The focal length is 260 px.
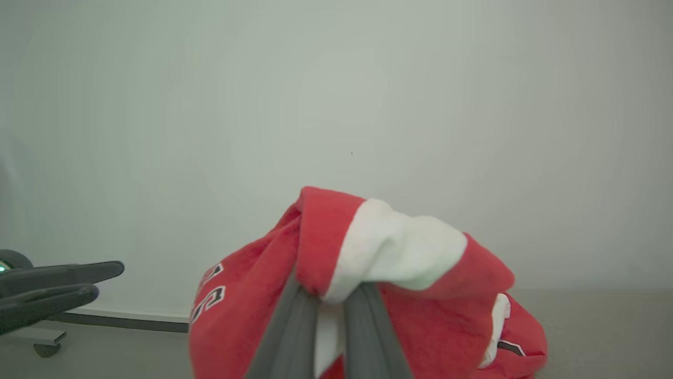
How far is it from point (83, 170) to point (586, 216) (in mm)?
1426

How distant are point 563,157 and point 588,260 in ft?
1.04

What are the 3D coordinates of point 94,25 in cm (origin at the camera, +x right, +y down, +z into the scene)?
(-62.0, -47.6, 61.6)

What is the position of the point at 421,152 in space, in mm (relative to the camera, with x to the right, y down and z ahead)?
(224, -150, 659)

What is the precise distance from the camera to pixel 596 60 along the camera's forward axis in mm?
575

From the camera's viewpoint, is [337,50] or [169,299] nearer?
[337,50]

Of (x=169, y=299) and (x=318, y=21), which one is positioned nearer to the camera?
(x=318, y=21)

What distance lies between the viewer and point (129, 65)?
0.64 metres

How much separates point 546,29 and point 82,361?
1543 millimetres

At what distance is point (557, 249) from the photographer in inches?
27.59

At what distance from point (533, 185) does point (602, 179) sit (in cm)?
18.7

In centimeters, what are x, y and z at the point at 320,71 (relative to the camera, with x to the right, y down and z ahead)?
(-3.6, -34.2, 62.4)

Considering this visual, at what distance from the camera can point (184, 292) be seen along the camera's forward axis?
31.33 inches

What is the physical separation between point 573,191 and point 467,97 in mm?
386

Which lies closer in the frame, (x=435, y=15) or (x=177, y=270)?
(x=435, y=15)

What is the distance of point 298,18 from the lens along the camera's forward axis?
596 mm

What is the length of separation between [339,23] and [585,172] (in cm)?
73.6

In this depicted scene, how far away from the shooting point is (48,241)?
0.78 m

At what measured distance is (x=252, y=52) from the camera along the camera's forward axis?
620 millimetres

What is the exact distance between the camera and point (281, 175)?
0.69 meters

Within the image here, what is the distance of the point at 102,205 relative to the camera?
2.419 ft
